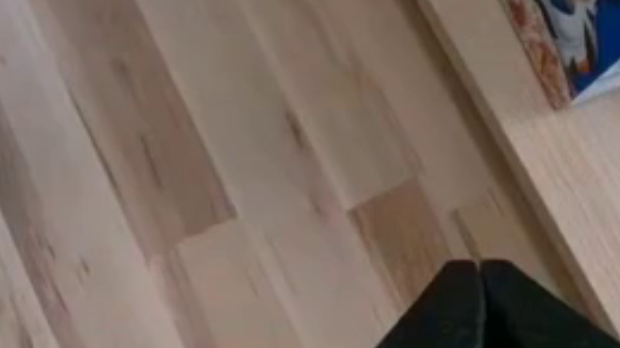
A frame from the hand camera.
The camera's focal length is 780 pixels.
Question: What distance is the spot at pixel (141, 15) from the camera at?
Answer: Around 38.0 cm.

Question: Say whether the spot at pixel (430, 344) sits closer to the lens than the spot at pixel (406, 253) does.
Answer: Yes.

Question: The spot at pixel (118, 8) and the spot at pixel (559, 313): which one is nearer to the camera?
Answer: The spot at pixel (559, 313) is nearer the lens.

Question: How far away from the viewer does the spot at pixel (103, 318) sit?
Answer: About 34.0 cm from the camera.

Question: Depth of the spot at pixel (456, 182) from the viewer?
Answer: That's 37.1 cm.

